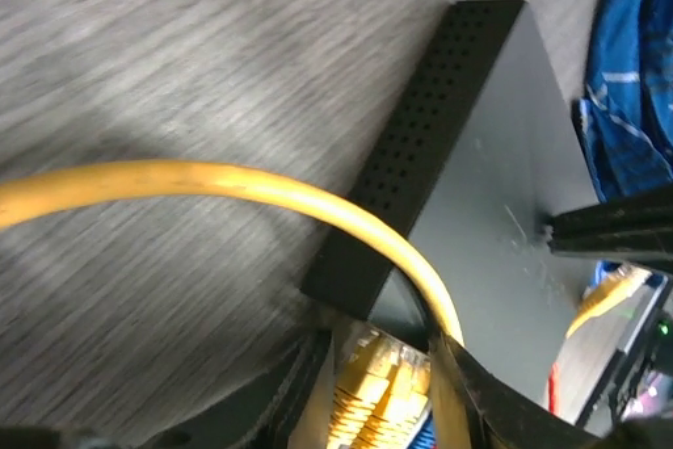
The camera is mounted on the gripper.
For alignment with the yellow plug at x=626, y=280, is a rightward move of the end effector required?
yes
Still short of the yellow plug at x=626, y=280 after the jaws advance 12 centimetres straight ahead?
no
